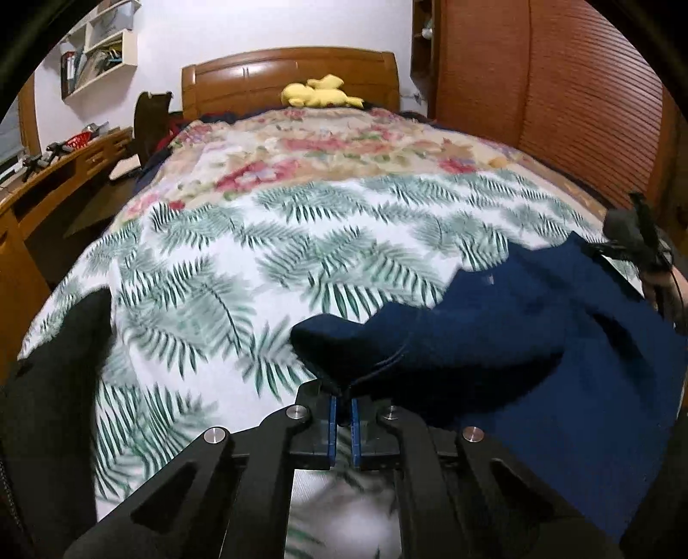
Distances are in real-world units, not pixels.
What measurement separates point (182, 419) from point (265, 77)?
5.874 ft

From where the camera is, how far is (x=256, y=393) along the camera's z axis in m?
0.213

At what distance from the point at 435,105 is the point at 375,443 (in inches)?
71.90

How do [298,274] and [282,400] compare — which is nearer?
[282,400]

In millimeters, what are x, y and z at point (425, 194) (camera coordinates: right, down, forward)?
(179, -209, 526)

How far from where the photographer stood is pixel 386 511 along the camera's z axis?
5.52 inches

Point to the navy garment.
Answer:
(538, 344)

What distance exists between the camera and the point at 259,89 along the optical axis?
4.028 ft

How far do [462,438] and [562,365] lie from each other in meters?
0.253

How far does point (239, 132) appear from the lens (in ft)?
3.369

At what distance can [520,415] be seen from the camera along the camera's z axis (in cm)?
17.9

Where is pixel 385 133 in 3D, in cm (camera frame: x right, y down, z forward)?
(18.6, -69.0, 100.1)

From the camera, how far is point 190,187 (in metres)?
0.601

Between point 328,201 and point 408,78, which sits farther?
point 408,78

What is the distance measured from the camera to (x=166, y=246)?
0.381 meters

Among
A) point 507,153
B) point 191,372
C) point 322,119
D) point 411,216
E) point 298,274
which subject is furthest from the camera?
point 322,119

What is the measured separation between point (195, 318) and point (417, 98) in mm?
2144

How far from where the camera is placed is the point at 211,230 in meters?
0.418
